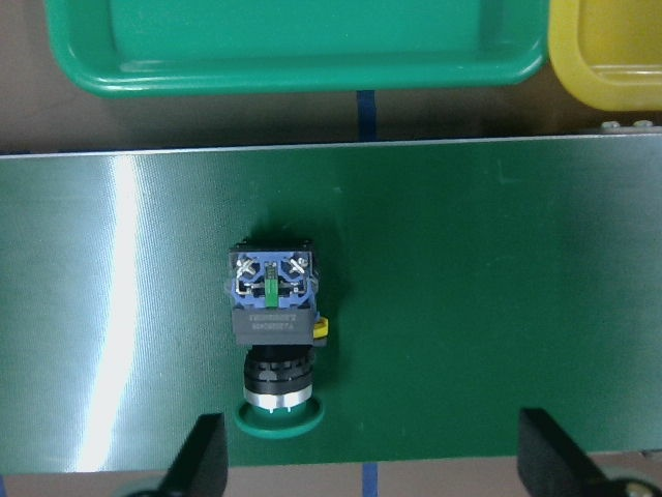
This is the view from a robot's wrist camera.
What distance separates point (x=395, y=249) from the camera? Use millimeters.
213 mm.
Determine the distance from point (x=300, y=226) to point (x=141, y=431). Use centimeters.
12.6 cm.
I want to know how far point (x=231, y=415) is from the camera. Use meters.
0.229 m.
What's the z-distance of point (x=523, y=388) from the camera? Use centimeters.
22.6 cm.
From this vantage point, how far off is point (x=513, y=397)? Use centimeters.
22.7 cm.
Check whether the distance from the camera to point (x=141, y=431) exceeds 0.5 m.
No.
